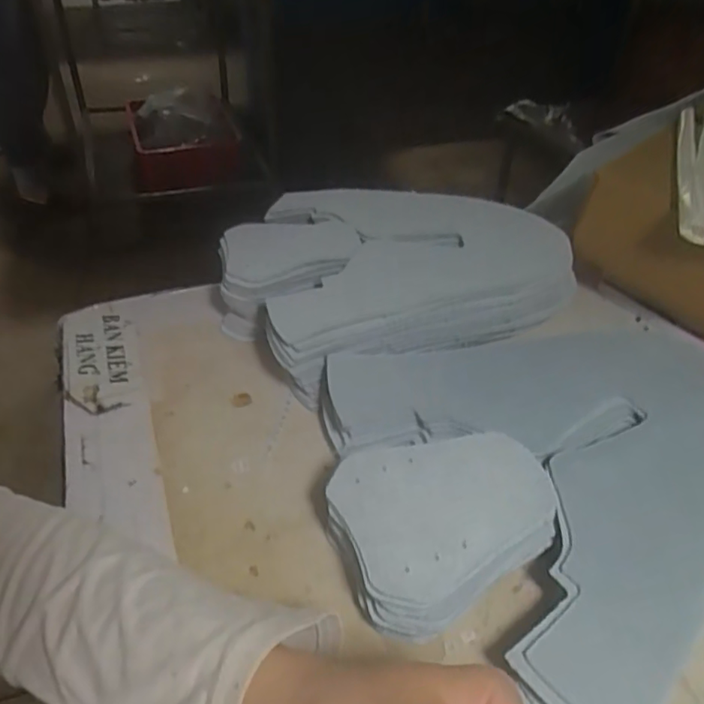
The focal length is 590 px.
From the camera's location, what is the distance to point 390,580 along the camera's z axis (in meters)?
0.29

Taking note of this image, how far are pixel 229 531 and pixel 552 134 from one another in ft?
4.79

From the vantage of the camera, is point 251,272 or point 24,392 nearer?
point 251,272

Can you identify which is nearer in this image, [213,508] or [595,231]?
[213,508]

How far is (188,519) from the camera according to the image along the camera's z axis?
0.35 m

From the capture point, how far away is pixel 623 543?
31.7 cm

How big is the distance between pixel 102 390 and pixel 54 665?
21.4 centimetres

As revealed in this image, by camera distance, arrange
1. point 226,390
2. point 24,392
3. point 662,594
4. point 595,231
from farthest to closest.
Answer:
point 24,392
point 595,231
point 226,390
point 662,594

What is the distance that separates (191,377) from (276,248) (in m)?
0.12

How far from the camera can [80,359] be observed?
0.44 meters

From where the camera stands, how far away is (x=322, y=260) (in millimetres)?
458

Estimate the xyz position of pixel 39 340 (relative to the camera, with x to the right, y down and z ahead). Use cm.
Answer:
(-95.7, -3.6, 181.7)

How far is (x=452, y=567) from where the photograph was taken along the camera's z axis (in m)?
0.29

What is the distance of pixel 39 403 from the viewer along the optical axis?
1.84 meters

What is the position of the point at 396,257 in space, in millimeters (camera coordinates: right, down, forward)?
(35, -74, 464)

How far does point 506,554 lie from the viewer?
308 mm

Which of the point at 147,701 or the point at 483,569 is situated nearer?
the point at 147,701

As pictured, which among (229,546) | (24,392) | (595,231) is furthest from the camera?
(24,392)

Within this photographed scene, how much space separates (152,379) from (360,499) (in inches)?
7.58

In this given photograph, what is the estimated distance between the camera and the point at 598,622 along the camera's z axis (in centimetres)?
28.4

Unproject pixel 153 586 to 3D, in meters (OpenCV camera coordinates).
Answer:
(-0.081, 0.096, 0.242)

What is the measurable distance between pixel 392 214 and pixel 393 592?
0.33 m

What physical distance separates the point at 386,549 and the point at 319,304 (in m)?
0.18
